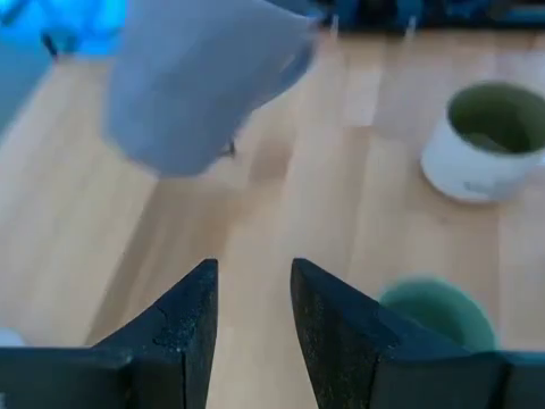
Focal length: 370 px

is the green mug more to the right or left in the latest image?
Right.
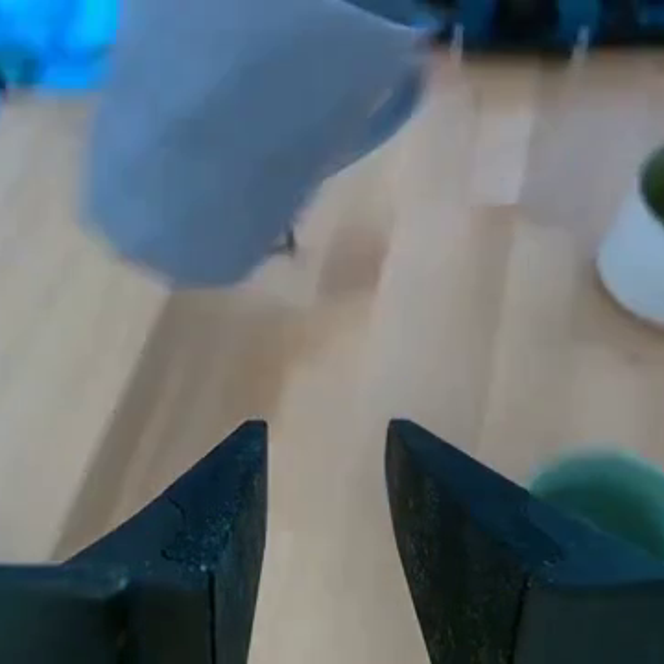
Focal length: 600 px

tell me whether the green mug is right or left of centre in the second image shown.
Right.
